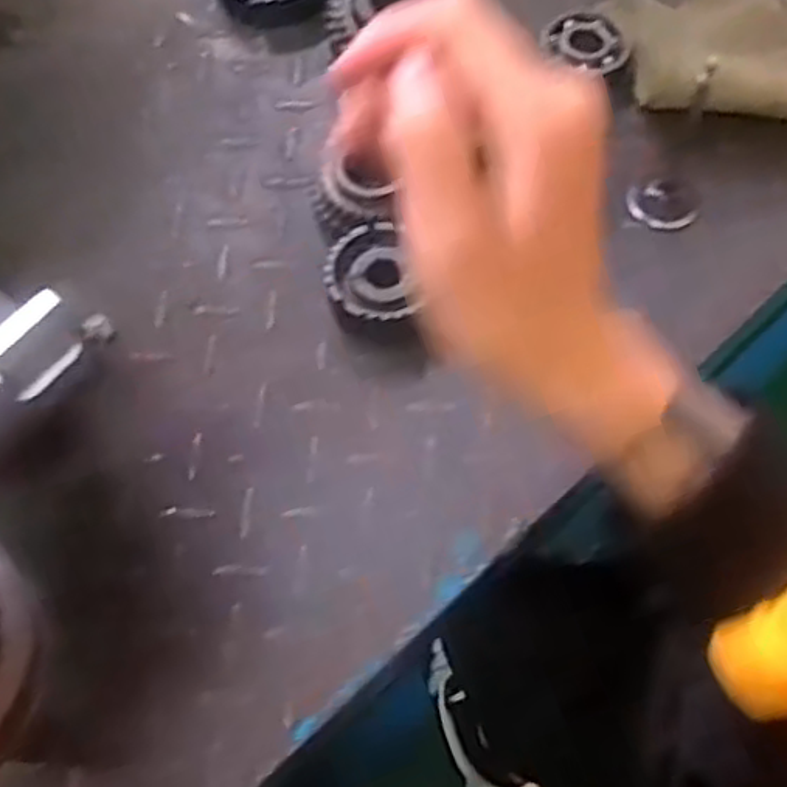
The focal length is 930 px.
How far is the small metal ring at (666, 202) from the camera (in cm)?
48.8
